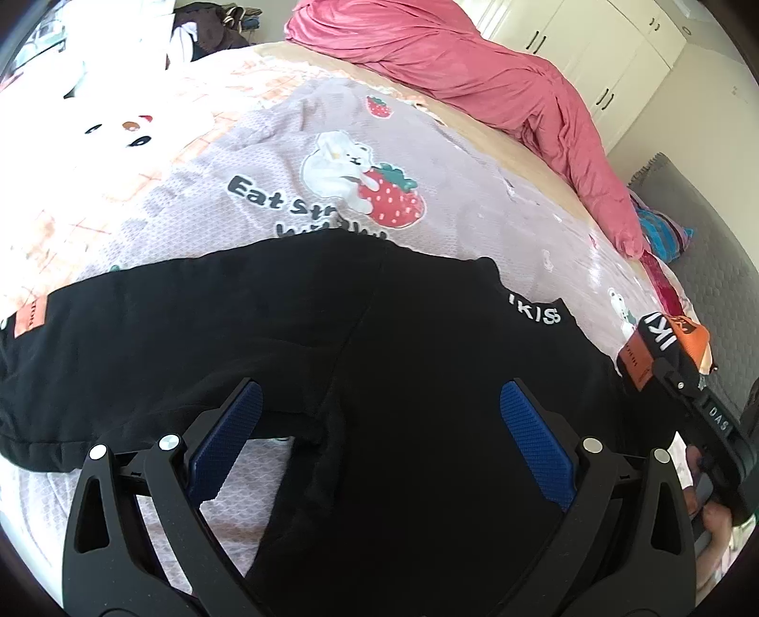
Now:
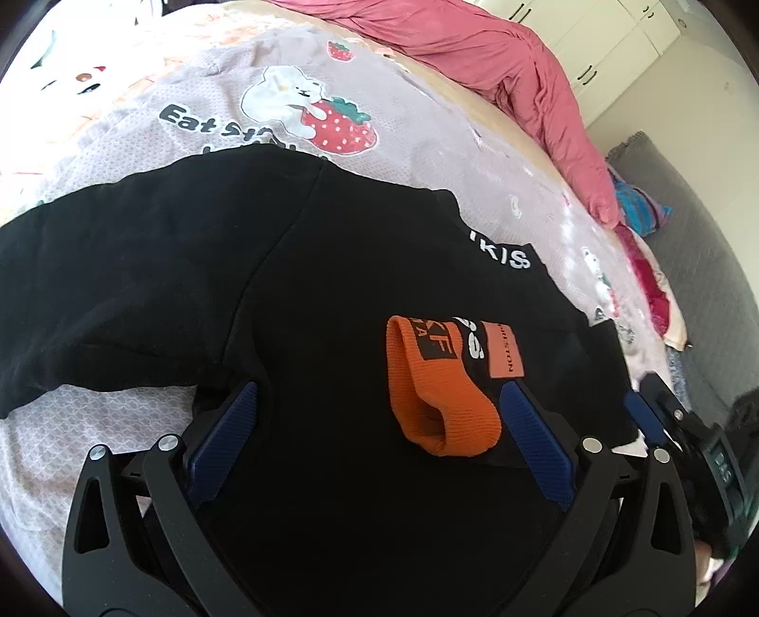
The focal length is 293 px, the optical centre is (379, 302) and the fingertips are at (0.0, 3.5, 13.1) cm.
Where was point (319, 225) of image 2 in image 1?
[390, 307]
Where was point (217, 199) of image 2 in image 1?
[304, 286]
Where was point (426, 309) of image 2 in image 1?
[476, 371]
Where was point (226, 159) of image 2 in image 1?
[303, 245]
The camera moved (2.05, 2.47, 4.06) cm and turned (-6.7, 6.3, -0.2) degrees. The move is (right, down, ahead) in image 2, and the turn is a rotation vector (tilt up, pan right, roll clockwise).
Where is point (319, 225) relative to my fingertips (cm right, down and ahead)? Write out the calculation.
Same point in image 1: (390, 307)
Lens distortion: small
Corrected for the turn = (390, 307) rotated by (6.7, -6.3, 0.2) degrees = (358, 273)
Disparity in y = 273 - 225 = 48 px
Pixels from centre = 273 - 302 = -29 px
Depth = (focal length * move down - pixels from centre * move ahead) / disparity = (293 * 2.47 - (-29) * 4.06) / 48 = (723.71 - (-117.74)) / 48 = 841.45 / 48 = 17.5 cm
Right of the camera ~ -3.7 cm
Down from the camera ~ -4.8 cm
From the fingertips = (right, down, depth) - fingertips = (-3.7, -4.8, 17.5) - (0.0, 3.5, 13.1) = (-3.7, -8.3, 4.4) cm
Between the fingers? no
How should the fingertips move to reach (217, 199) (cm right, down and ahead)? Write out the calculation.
Same point in image 1: (304, 286)
Lens distortion: too large to triangulate
Depth by eye ~ 13.8 cm
Right of the camera ~ -9.0 cm
Down from the camera ~ -5.7 cm
From the fingertips = (right, down, depth) - fingertips = (-9.0, -5.7, 13.8) - (0.0, 3.5, 13.1) = (-9.0, -9.2, 0.7) cm
Between the fingers? no
